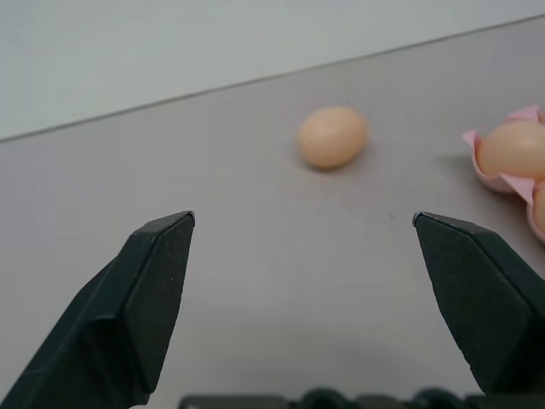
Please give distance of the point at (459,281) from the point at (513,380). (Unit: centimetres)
2.3 cm

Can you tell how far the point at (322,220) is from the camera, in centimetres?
20.5 cm

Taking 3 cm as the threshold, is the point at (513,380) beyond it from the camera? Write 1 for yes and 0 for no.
1

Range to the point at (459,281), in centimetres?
8.1 cm

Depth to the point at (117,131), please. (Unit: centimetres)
26.8 cm

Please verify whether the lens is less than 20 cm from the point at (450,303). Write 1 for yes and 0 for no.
1

